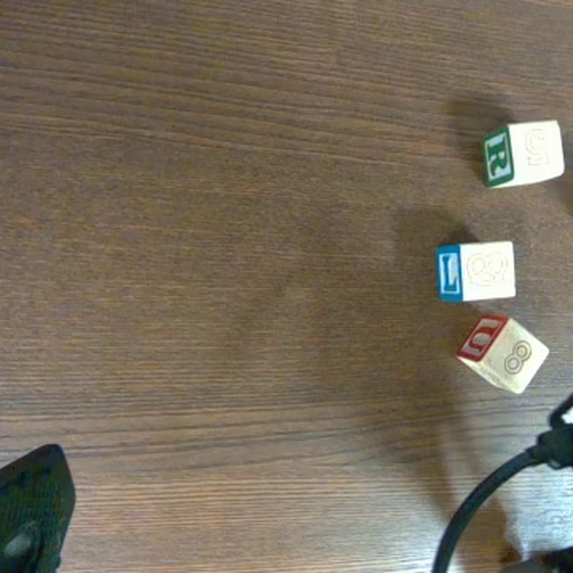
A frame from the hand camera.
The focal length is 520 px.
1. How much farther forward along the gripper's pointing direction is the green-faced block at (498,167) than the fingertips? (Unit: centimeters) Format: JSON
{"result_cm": 21.6}
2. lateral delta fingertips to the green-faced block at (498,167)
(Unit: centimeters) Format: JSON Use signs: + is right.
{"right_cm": 9.4}
